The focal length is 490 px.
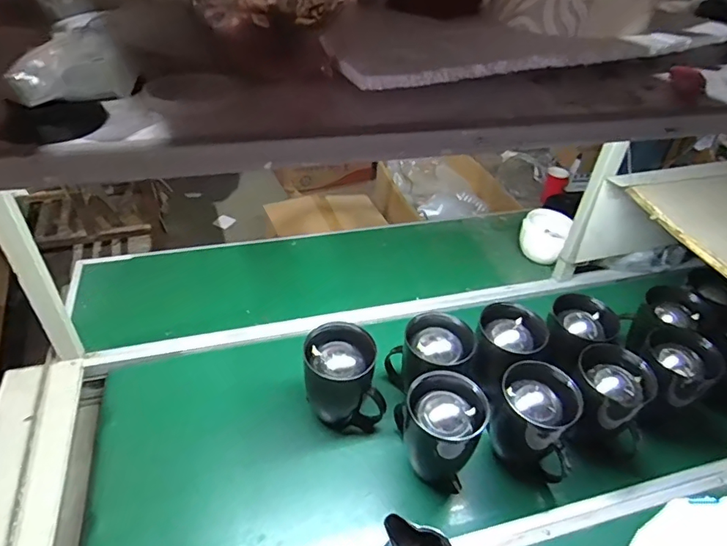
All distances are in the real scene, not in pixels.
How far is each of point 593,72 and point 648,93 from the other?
0.172ft

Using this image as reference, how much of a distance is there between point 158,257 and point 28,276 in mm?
416

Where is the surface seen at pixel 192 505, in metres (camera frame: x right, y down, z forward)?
(-0.298, 0.404, 0.852)

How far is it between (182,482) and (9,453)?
1.012 feet

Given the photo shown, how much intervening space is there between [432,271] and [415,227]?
5.67 inches

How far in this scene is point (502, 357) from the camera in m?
0.90

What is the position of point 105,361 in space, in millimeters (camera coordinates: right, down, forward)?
(-539, 185, 1024)

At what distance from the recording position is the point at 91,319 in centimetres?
124.2

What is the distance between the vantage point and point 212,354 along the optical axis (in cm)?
97.2

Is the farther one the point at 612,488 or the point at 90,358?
the point at 90,358

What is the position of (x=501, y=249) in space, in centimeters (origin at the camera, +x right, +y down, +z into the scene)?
(39.6, -6.8, 140.5)

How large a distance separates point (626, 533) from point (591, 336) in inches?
13.75

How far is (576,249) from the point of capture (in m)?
1.25

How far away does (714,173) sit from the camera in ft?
3.79

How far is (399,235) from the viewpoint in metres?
1.42

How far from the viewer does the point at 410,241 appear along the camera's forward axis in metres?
1.42

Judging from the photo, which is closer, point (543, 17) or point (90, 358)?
point (543, 17)

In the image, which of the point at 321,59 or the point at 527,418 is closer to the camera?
the point at 321,59

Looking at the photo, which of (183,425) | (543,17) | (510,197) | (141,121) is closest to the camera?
(141,121)

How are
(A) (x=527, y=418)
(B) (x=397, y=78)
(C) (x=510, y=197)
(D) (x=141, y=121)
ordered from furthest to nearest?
(C) (x=510, y=197) > (A) (x=527, y=418) > (B) (x=397, y=78) > (D) (x=141, y=121)

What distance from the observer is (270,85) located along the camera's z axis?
1.110 ft

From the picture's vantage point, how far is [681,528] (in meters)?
0.77

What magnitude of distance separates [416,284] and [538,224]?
39.2cm
